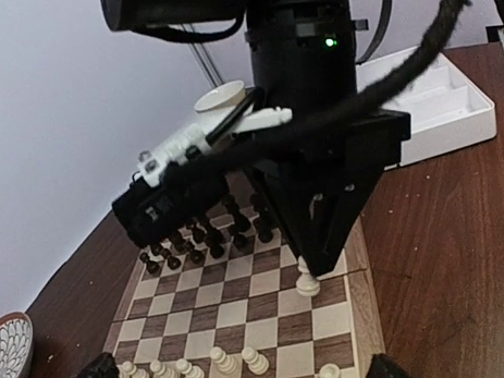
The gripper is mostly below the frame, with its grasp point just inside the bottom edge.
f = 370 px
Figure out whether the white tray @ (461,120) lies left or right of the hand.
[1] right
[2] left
[1]
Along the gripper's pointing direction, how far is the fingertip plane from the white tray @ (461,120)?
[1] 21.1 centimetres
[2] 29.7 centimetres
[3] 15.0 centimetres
[2]
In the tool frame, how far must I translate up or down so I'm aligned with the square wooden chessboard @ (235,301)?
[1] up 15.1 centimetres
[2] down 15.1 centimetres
[2]
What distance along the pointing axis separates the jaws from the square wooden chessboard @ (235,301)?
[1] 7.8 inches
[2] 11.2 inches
[1]
